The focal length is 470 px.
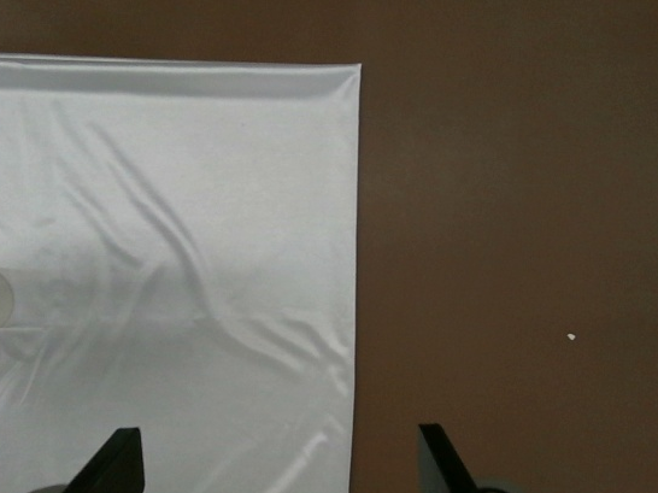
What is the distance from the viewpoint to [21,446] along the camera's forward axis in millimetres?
609

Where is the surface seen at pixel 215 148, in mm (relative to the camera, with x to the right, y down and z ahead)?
(-148, -126, 602)

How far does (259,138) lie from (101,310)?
0.309m

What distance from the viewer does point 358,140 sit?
613 mm

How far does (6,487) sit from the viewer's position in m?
0.611

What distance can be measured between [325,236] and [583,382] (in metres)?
0.415

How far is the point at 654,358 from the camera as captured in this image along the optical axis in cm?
65.7

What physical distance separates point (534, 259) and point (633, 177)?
171mm

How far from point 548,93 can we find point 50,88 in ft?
2.115

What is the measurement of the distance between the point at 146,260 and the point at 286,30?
0.347m

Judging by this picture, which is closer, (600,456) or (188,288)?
(188,288)

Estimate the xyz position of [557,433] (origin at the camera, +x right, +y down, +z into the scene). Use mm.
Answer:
(322, 264, 657)

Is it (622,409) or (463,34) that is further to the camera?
(622,409)

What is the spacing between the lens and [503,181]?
629mm

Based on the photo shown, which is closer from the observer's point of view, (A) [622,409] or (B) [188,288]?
(B) [188,288]

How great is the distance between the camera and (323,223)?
0.617 meters

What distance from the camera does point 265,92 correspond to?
1.973 ft

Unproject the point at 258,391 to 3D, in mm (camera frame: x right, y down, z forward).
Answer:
(-96, 198, 627)

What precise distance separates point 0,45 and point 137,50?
17.2 cm

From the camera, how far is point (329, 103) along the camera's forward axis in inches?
23.92

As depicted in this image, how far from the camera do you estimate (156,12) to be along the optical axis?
0.587m
